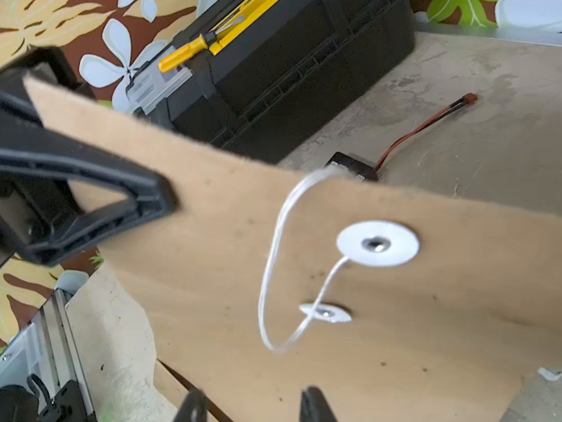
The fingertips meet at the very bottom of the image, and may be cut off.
Input: How far apart are the fingertips and the black toolbox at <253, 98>?
Output: 17.3in
Input: how much do we translate the arm in the plane at right angles to the fingers to target the round white fastener at <376, 243>
Output: 1.5in right, 0.9in up
Input: What's the approach-axis offset to the round white fastener at <376, 243> from the fingertips?
Output: 1.4in
